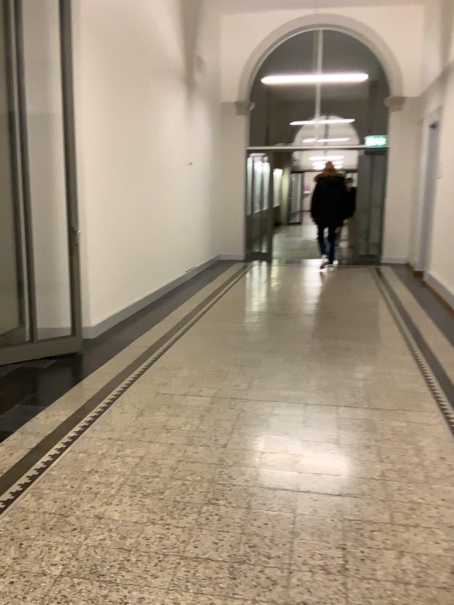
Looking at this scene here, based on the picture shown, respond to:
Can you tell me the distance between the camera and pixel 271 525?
2590 millimetres

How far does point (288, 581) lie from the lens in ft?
7.29

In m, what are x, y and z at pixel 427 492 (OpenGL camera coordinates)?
(0.91, -0.86, -2.89)

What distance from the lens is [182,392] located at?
4.24 m

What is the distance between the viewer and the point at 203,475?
9.94ft

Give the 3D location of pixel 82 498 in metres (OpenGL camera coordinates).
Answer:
(-0.64, -0.87, -2.77)

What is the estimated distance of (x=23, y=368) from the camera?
4702mm

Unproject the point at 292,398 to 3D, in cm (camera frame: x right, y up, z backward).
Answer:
(42, -63, -413)

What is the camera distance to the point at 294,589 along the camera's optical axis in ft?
7.14

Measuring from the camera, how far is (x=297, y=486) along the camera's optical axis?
115 inches

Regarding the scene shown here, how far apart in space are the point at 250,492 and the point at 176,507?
0.35 meters

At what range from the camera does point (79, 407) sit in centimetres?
390

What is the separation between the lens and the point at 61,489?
2848mm
